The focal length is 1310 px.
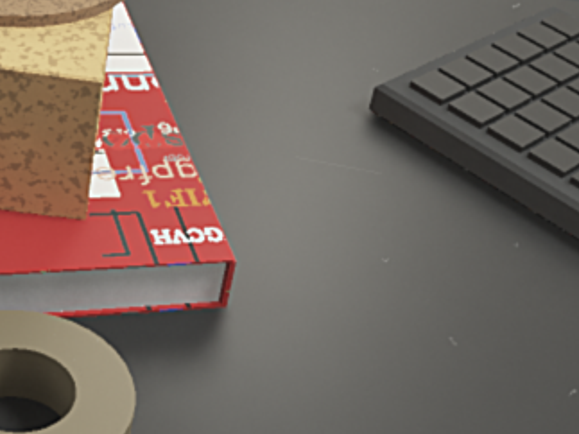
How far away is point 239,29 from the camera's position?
565 millimetres

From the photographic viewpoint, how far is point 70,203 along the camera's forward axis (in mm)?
402

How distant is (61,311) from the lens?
0.40m

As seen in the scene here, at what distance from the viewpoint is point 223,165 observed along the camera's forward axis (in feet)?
1.58

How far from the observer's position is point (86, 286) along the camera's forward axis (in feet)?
1.30

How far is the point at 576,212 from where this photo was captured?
0.48 meters

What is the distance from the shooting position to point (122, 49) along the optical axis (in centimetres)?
49.5
